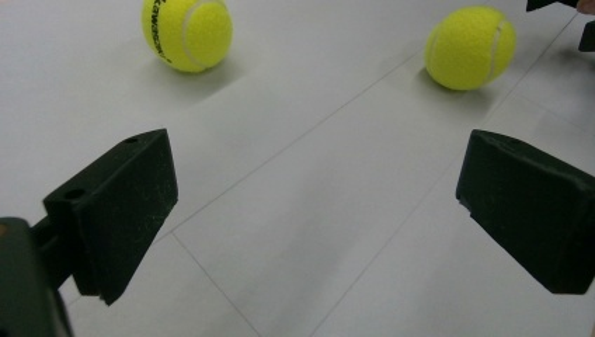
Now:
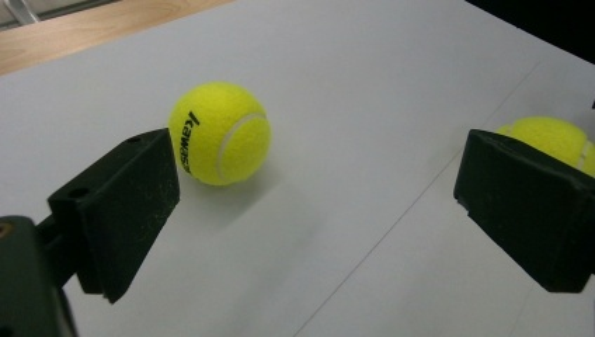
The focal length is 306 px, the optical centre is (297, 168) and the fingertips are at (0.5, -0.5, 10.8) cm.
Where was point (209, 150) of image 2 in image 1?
[175, 24]
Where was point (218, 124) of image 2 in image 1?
[182, 1]
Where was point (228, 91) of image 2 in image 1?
out of view
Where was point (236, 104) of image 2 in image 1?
out of view
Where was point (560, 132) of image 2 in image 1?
[481, 11]
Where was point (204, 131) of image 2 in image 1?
[169, 6]
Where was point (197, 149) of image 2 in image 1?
[164, 23]
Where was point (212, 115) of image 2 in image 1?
out of view
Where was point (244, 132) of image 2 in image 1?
[205, 10]
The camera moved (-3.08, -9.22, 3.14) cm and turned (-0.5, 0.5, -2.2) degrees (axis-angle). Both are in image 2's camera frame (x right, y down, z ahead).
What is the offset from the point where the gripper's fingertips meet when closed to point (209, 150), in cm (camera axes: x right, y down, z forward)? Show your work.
Match in image 1: (175, 24)
Lens distortion: small
Corrected for the turn = (175, 24) rotated by (0.5, -0.5, 2.2) degrees = (177, 16)
Shift in y = 16 − 150 = -134 px
Pixels from centre = 16 − 168 = -152 px
Depth = (focal length × move down − pixels from centre × move ahead) / shift = (306 × (-9.22) − (-152) × 3.14) / (-134) = (-2821.32 − (-477.28)) / (-134) = -2344.04 / (-134) = 17.5 cm
Right of the camera = (x − centre x) × depth / focal length = (209 − 297) × 17.5 / 306 = -5.0 cm
Down from the camera = (y − centre y) × depth / focal length = (150 − 168) × 17.5 / 306 = -1.0 cm
Offset = (right, down, depth) − fingertips = (-5.0, -1.0, 17.5) − (0.5, -0.5, 10.8) = (-5.5, -0.5, 6.7) cm
Between the fingers? no
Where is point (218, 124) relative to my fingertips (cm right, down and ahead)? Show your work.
Match in image 1: (182, 1)
Lens distortion: small
Corrected for the turn = (182, 1) rotated by (0.5, -0.5, 2.2) degrees = (185, -7)
Shift in y = -7 − 124 = -131 px
Pixels from centre = -7 − 168 = -175 px
Depth = (focal length × move down − pixels from centre × move ahead) / shift = (306 × (-9.22) − (-175) × 3.14) / (-131) = (-2821.32 − (-549.5)) / (-131) = -2271.82 / (-131) = 17.3 cm
Right of the camera = (x − centre x) × depth / focal length = (218 − 297) × 17.3 / 306 = -4.5 cm
Down from the camera = (y − centre y) × depth / focal length = (124 − 168) × 17.3 / 306 = -2.5 cm
Offset = (right, down, depth) − fingertips = (-4.5, -2.5, 17.3) − (0.5, -0.5, 10.8) = (-5.0, -2.0, 6.5) cm
Between the fingers? no
